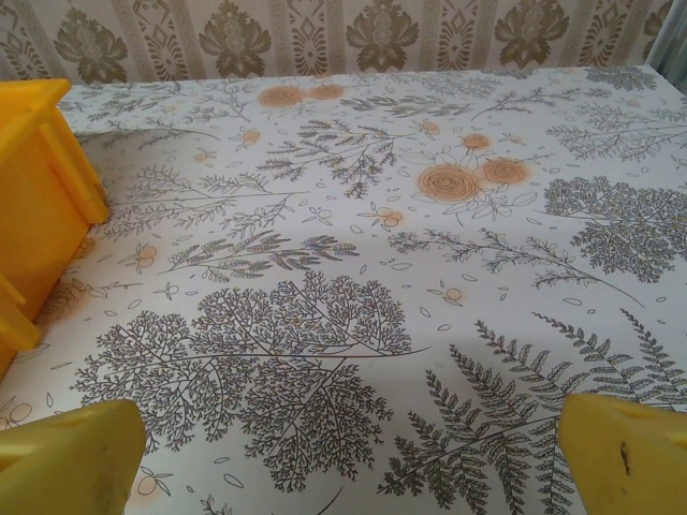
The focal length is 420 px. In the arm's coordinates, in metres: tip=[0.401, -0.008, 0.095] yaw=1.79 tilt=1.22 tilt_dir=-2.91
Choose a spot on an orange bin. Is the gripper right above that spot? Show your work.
Orange bin: pixel (50, 190)
Going straight down, the gripper lands at: (360, 512)
Offset right in the image ≈ -0.157 m
Offset up in the image ≈ 0.141 m
Image right, in the arm's axes = (cos(yaw), sin(yaw)) = (cos(1.79), sin(1.79)) = (-0.217, 0.976)
Image up, in the arm's axes = (-sin(yaw), cos(yaw)) = (-0.976, -0.217)
Move = offset right · image right + offset up · image up = -0.157 · (-0.217, 0.976) + 0.141 · (-0.976, -0.217) = (-0.104, -0.184) m
Target = tip + move = (0.401, -0.008) + (-0.104, -0.184) = (0.297, -0.192) m
Length of the move = √((-0.104)² + (-0.184)²) = 0.211 m
Lined up (within 0.02 m)? 0.211 ≥ 0.02, so no
